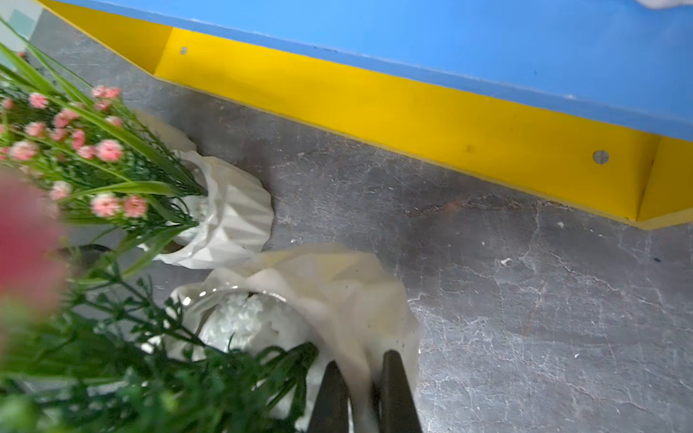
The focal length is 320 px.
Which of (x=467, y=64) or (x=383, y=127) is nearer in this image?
(x=467, y=64)

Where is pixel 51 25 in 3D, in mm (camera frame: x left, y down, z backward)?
(448, -270, -490)

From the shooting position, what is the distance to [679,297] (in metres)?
0.212

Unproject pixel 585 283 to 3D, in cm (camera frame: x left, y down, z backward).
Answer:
(-17.2, 4.4, -23.0)

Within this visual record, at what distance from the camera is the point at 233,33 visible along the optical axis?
0.186m

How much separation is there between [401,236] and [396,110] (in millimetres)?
104

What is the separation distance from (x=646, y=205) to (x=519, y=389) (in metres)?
0.146

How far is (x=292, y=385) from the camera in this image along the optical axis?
0.328 ft

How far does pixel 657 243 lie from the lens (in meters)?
0.219

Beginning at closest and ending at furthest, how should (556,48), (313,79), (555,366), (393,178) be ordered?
(556,48)
(555,366)
(393,178)
(313,79)

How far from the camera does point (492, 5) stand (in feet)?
0.447

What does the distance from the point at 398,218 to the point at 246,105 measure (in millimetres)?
200

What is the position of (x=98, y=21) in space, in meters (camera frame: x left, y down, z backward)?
(0.248, -0.182, -0.322)

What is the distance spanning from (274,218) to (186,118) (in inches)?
6.47

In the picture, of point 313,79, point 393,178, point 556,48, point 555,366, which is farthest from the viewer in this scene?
point 313,79

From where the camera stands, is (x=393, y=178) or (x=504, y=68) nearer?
(x=504, y=68)

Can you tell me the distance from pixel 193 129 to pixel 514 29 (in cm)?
33.9

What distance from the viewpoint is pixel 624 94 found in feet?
0.380

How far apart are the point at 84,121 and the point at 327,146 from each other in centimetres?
18.1

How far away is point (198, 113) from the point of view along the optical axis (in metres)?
0.368

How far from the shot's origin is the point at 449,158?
263 millimetres

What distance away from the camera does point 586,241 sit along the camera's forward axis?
0.233 meters

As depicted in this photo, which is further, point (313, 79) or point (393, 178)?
point (313, 79)
